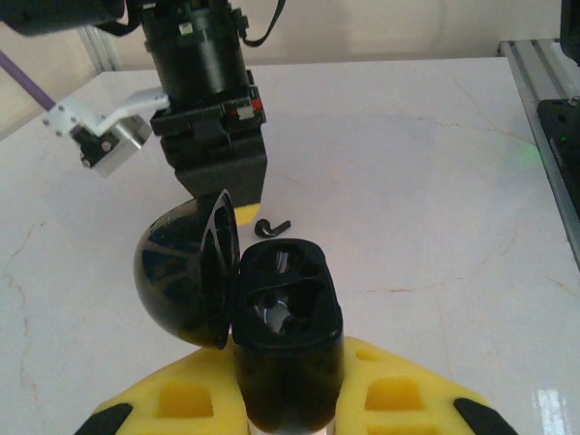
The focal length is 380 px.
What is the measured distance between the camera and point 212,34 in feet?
0.720

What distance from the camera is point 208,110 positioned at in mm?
218

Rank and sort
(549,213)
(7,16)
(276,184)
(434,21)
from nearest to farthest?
(7,16), (549,213), (276,184), (434,21)

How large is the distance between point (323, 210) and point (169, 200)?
0.529 feet

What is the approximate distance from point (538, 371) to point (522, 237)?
0.361 feet

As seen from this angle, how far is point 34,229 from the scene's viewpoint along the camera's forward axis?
0.385 m

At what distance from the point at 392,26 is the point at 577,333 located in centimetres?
52.9

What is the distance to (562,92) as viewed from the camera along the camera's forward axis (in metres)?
0.443

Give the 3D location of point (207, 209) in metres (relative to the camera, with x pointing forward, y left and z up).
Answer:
(0.078, 0.017, 0.002)

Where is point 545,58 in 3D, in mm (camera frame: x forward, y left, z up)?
(516, -347, 216)

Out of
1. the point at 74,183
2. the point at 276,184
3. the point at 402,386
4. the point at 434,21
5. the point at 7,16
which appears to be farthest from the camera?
the point at 434,21

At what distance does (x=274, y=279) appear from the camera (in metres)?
0.082

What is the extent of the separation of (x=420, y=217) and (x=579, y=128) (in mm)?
162

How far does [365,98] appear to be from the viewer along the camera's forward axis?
499 mm

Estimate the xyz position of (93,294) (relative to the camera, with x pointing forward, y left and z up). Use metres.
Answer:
(0.307, 0.161, -0.062)

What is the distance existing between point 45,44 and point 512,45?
76.4 cm

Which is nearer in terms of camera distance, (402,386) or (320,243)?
(402,386)

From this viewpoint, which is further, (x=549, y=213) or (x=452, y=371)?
(x=549, y=213)

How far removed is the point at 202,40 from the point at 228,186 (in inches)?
3.50

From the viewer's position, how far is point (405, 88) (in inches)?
19.90

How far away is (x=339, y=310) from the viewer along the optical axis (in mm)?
73

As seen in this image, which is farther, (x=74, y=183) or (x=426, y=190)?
(x=74, y=183)

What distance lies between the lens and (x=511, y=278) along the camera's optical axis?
0.875 ft
